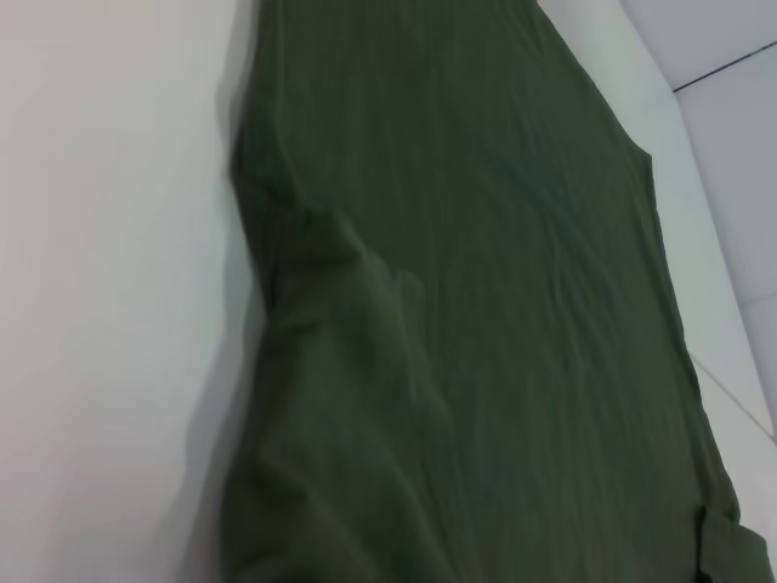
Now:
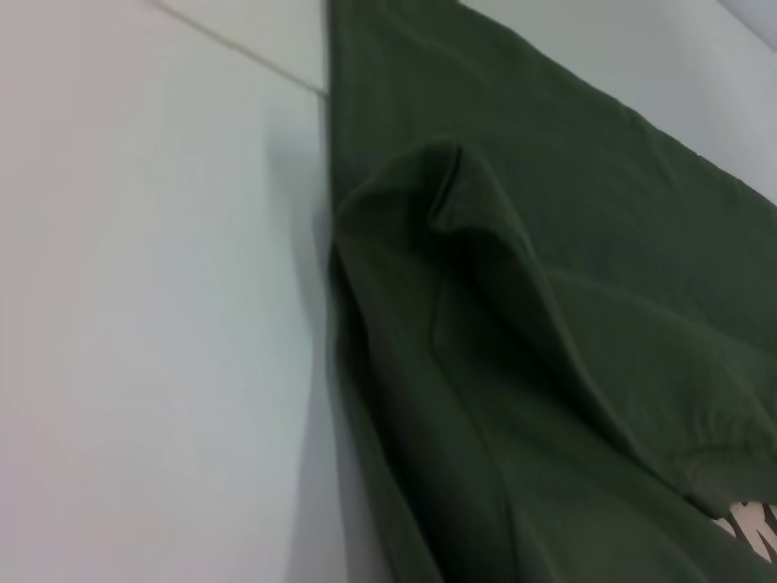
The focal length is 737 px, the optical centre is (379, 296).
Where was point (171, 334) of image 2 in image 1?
[104, 66]
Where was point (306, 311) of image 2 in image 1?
[226, 95]
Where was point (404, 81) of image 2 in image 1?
out of view
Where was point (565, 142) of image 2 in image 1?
[465, 42]
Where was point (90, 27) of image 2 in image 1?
out of view
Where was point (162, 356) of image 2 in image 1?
[93, 81]
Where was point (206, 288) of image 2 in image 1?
[139, 39]
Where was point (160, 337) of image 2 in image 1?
[93, 64]
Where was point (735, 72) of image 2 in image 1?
[608, 44]
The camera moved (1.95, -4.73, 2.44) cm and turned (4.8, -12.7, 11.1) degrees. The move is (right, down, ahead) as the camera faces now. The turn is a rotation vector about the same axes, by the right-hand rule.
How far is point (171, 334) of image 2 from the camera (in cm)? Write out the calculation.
Same point in image 1: (104, 66)
Lens distortion: small
With the camera's turn undone = (104, 66) rotated by (-4.8, 12.7, -11.1) degrees = (251, 181)
Disparity in y = 181 - 334 = -153 px
Pixels from centre = 181 - 296 = -115 px
Depth = (focal length * move down - pixels from centre * move ahead) / disparity = (737 * (-4.73) - (-115) * 2.44) / (-153) = (-3486.01 - (-280.6)) / (-153) = -3205.41 / (-153) = 21.0 cm
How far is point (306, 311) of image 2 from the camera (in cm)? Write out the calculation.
Same point in image 1: (226, 95)
Lens distortion: small
With the camera's turn undone = (226, 95) rotated by (-4.8, 12.7, -11.1) degrees = (364, 180)
Disparity in y = 180 - 311 = -131 px
Pixels from centre = 180 - 296 = -116 px
Depth = (focal length * move down - pixels from centre * move ahead) / disparity = (737 * (-4.73) - (-116) * 2.44) / (-131) = (-3486.01 - (-283.04)) / (-131) = -3202.97 / (-131) = 24.5 cm
